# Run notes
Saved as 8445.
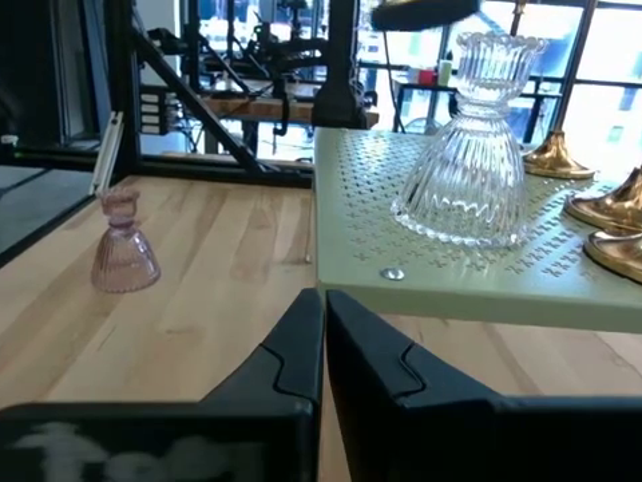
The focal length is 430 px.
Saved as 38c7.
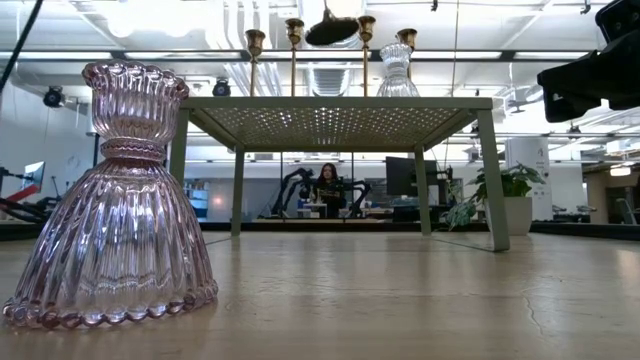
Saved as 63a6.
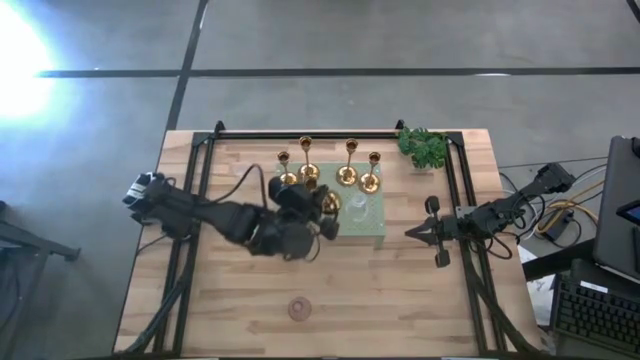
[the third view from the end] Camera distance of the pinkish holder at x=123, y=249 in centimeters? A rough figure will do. 42 centimetres
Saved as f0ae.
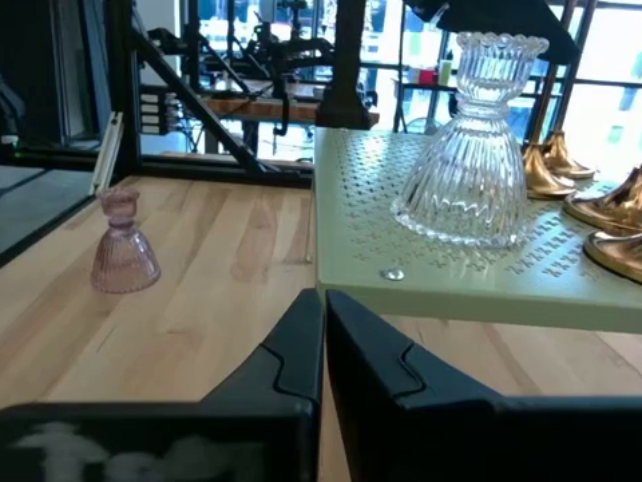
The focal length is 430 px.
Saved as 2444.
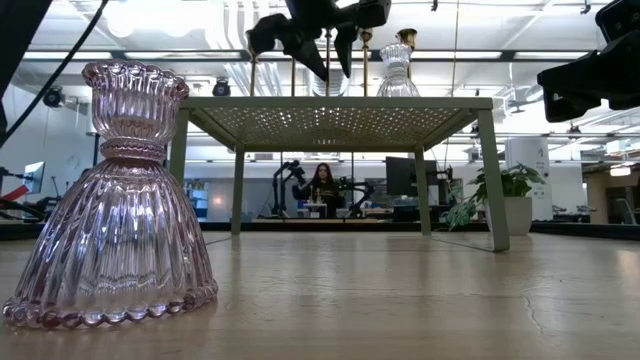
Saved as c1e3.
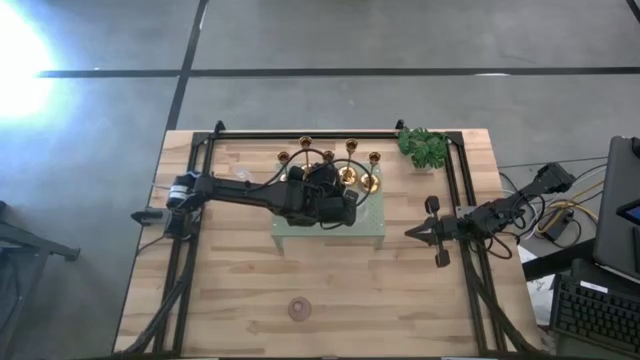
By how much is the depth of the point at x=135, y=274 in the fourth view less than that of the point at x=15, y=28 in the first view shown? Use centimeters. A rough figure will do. 277 centimetres
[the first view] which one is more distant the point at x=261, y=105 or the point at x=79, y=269 the point at x=261, y=105
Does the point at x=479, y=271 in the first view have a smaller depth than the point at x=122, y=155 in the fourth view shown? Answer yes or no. yes
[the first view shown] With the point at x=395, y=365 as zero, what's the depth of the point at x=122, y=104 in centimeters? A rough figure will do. 63 centimetres
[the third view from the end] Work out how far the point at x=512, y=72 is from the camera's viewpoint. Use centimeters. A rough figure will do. 20 centimetres
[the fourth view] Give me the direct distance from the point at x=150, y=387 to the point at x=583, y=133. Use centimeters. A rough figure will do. 487 centimetres
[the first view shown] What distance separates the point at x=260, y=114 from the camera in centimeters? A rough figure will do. 187 centimetres
